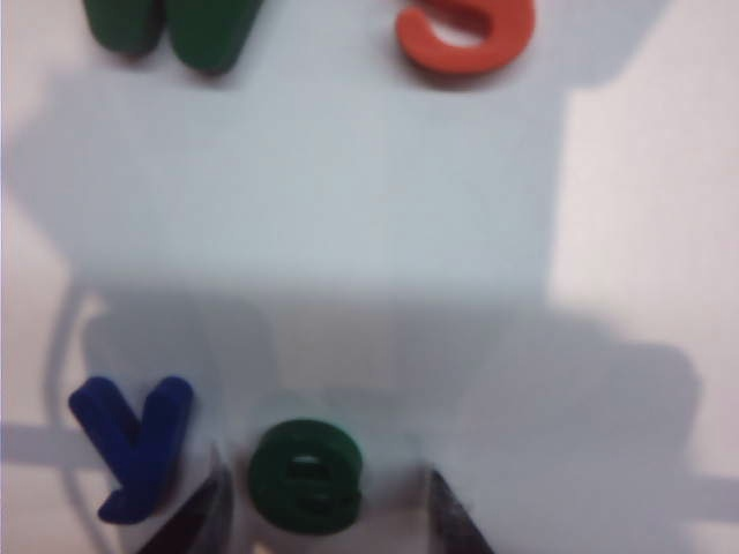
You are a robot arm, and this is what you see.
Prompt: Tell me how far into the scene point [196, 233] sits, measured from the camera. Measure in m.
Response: Estimated at 0.093 m.

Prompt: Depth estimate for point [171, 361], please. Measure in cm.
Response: Looks like 10.1 cm.

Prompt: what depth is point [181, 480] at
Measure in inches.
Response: That's 4.3 in.

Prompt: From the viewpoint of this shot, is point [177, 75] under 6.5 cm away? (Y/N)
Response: N.

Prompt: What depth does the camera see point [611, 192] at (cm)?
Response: Roughly 8.4 cm from the viewpoint.

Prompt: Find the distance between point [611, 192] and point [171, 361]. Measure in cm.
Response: Close to 8.4 cm.

